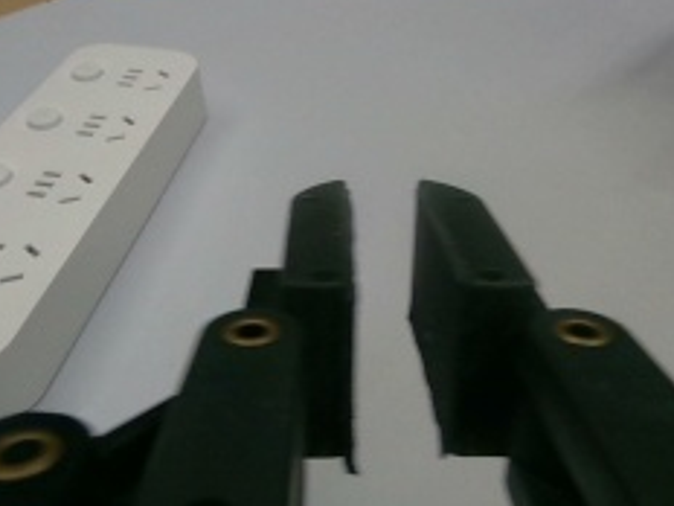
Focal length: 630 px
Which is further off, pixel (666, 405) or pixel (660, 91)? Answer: pixel (660, 91)
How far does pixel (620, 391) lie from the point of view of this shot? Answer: 6.7 cm
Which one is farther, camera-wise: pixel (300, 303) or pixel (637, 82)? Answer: pixel (637, 82)
